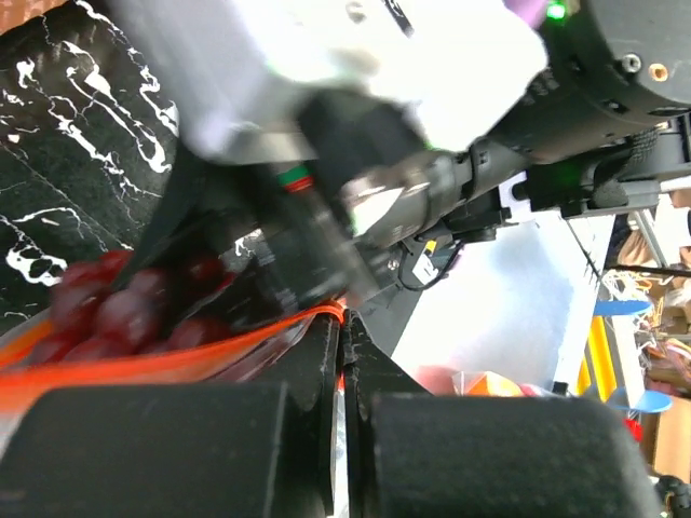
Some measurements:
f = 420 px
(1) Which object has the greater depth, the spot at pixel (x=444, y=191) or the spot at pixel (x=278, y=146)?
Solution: The spot at pixel (x=444, y=191).
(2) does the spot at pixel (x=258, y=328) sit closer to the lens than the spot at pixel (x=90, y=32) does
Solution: Yes.
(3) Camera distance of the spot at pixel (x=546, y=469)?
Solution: Roughly 3.1 cm.
